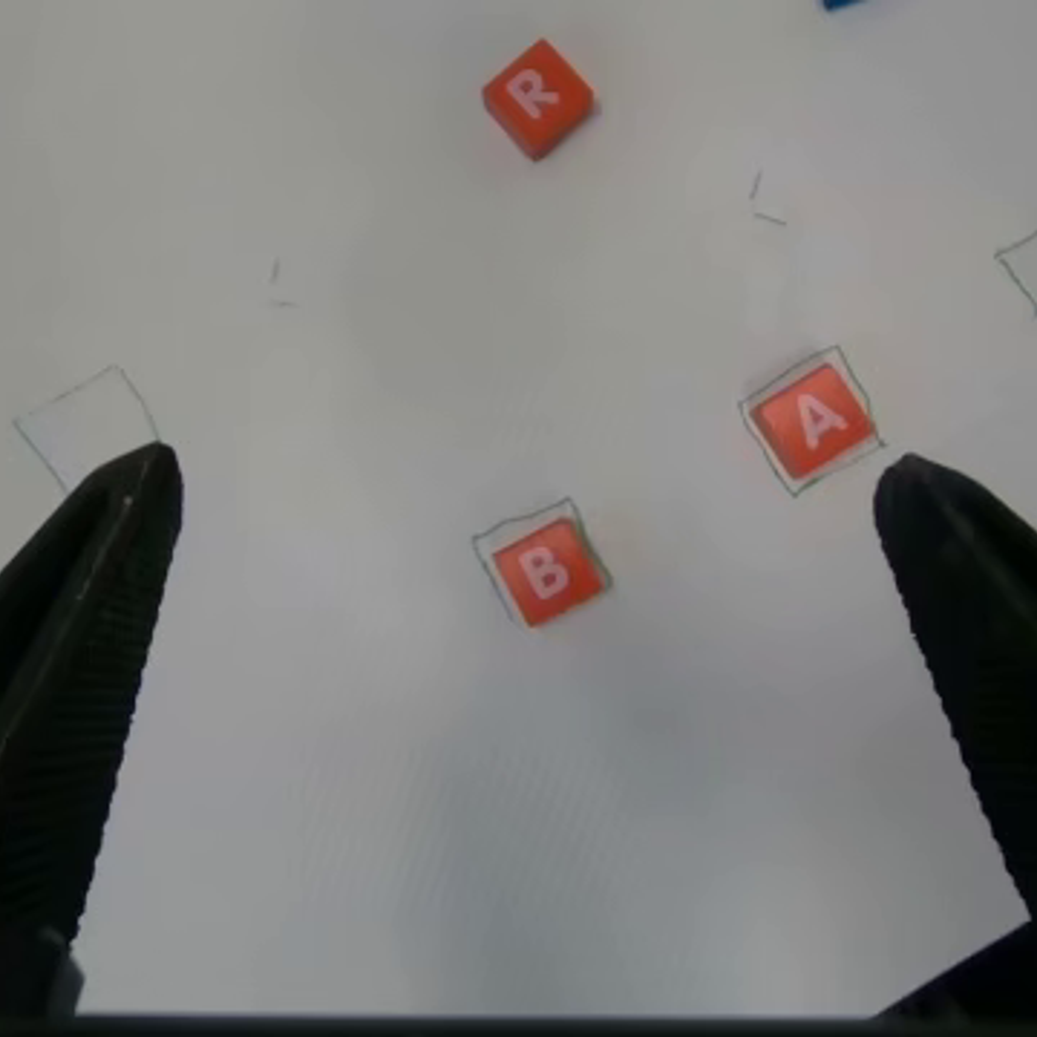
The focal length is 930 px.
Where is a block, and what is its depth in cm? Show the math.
Position in the image: (540, 99)
Edge pixels: (506, 131), (571, 66)
Span in pixels = sqrt((571 - 506)^2 + (131 - 66)^2) = 92 px
True span ≈ 3.3 cm
Depth = focal length * true span / span in pixels = 930 * 3.3 / 92 = 33.4 cm
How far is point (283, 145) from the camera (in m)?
0.366
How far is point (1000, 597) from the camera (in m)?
0.090
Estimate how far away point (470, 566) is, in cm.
34.7
